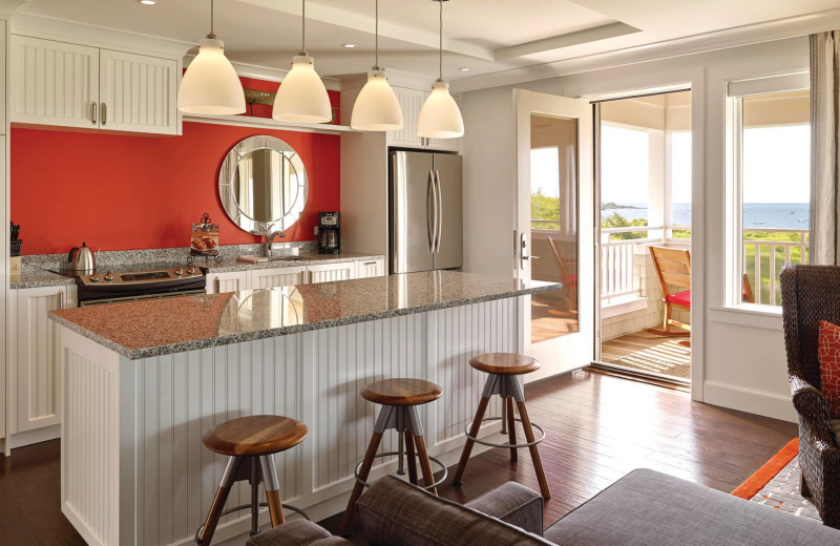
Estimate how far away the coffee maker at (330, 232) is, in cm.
550.0
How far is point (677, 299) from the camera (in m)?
6.562
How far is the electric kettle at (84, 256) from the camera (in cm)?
405.5
